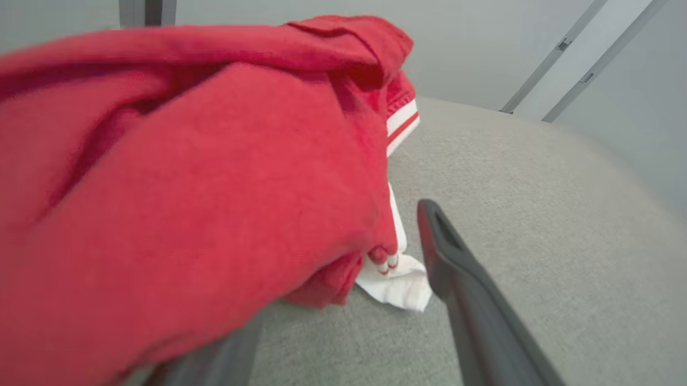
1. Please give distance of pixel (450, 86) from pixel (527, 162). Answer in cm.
64.1 cm.
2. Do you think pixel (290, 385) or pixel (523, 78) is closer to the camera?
Pixel (290, 385).
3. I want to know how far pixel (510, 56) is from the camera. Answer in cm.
88.5 cm.
